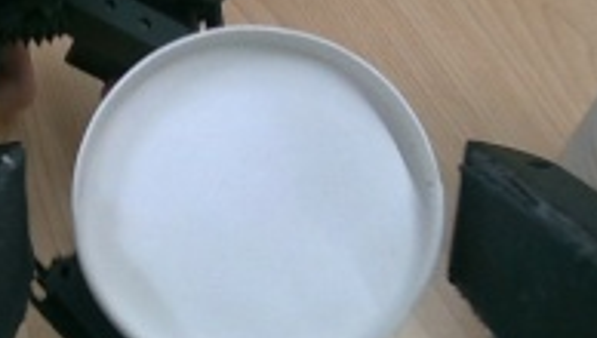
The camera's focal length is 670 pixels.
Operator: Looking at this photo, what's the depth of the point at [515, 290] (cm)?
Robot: Roughly 9.5 cm.
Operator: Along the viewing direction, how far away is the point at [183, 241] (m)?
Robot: Roughly 0.124 m.
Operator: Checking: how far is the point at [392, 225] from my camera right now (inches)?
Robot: Roughly 4.8 in.
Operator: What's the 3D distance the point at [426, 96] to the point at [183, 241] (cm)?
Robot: Roughly 17.3 cm.
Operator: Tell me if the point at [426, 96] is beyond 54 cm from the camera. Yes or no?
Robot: No.
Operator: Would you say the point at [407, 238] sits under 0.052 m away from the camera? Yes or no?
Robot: No.
